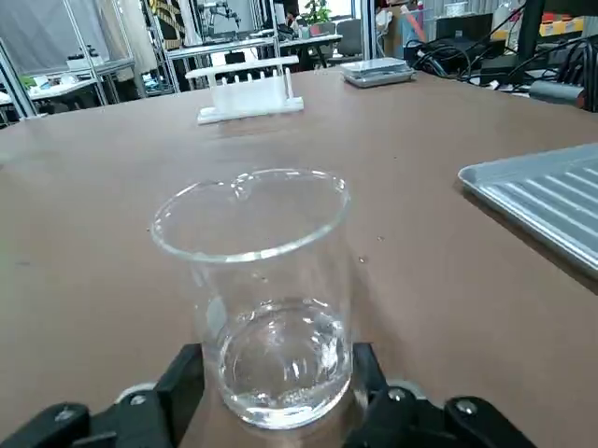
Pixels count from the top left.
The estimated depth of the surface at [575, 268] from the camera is 23cm.
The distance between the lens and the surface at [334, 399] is 17cm.
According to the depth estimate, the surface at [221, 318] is 19cm from the camera.
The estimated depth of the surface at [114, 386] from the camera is 19cm.
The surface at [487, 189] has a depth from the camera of 33cm.
